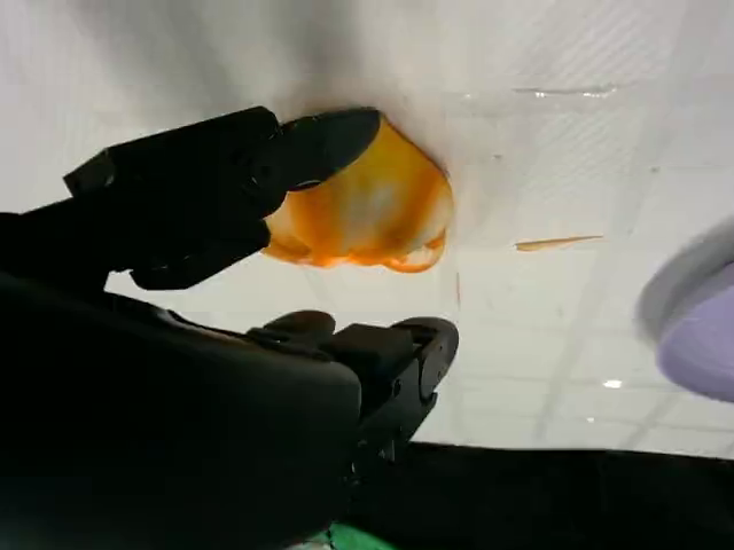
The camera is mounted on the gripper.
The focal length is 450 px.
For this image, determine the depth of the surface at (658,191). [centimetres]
about 20.2 cm

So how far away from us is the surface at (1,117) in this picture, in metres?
about 0.229 m

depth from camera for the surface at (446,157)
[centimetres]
about 20.5 cm

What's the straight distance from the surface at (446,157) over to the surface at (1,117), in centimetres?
about 22.7 cm

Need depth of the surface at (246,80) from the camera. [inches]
about 7.5 in

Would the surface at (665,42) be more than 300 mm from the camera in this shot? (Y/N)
N

